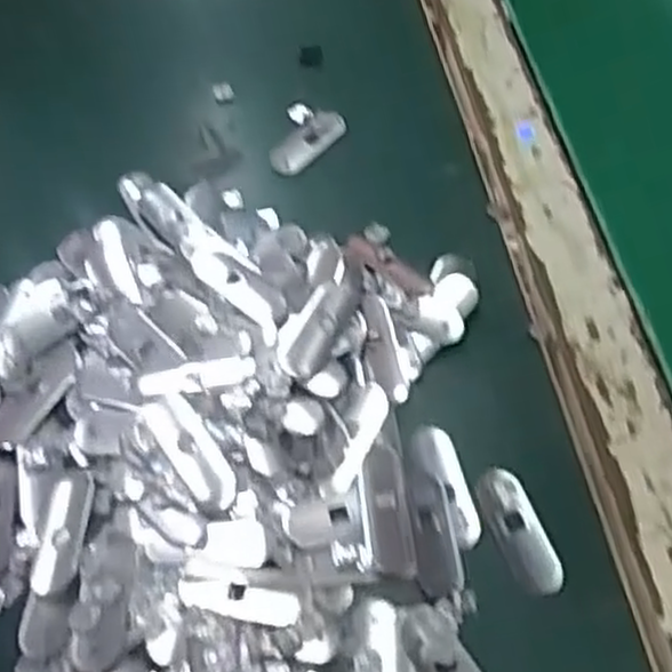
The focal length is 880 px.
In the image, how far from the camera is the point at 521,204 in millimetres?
437

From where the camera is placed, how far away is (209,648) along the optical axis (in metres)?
0.347

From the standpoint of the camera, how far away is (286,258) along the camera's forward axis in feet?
1.358

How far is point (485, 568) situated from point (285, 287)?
0.146m

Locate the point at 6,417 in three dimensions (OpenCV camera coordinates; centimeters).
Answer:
(-14.4, 3.4, 39.6)

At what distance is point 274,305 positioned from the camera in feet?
1.300

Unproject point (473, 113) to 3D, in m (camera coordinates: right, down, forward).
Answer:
(0.075, -0.121, 0.468)

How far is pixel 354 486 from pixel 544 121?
0.225 meters

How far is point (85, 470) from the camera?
0.380 meters

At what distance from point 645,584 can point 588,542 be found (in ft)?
0.083

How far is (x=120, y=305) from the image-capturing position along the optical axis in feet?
1.321

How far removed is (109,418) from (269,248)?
0.106 metres

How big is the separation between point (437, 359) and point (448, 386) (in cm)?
1.4

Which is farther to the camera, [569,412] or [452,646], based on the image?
[569,412]

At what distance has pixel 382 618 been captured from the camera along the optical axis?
35.2 centimetres

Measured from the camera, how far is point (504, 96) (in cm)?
46.6

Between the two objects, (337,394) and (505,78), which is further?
(505,78)

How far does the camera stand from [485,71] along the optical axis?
475 millimetres

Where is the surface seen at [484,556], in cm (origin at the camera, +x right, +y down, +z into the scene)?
(5.9, 8.6, 36.3)

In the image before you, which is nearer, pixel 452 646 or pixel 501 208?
pixel 452 646

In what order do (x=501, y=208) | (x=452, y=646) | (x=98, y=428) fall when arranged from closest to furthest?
1. (x=452, y=646)
2. (x=98, y=428)
3. (x=501, y=208)

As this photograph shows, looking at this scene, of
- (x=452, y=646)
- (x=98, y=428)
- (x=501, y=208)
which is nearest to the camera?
(x=452, y=646)

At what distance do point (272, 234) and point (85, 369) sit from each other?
0.105 meters
